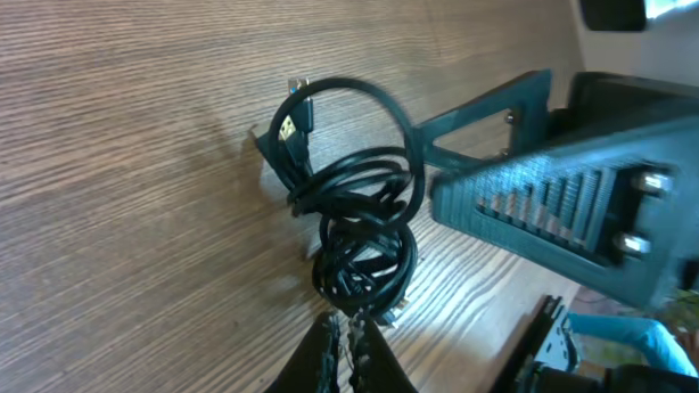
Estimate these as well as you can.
1. Pixel (14,56): less than 0.1 m from camera? (yes/no)
no
2. Can you estimate how far pixel (253,32) is from pixel (405,352), in metres?
0.283 m
3. Depth-wise, which is further back, pixel (484,189) or pixel (253,32)?
pixel (253,32)
